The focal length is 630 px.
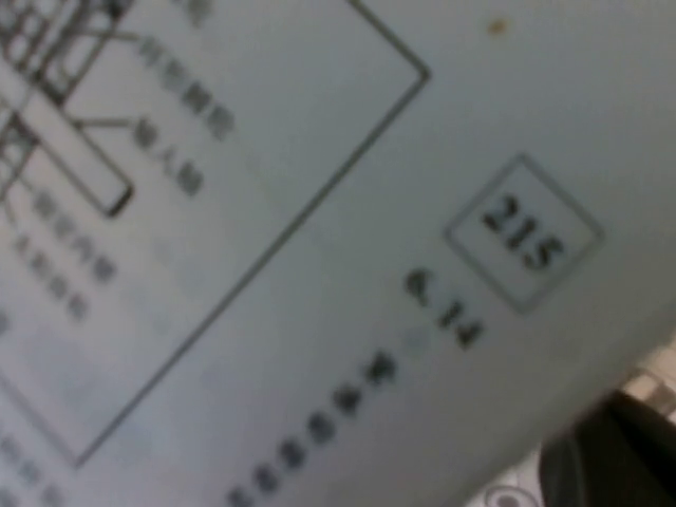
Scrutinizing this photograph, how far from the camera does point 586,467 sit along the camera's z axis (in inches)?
3.54

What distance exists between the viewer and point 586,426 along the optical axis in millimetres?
100

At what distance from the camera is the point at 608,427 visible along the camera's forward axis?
10.0cm
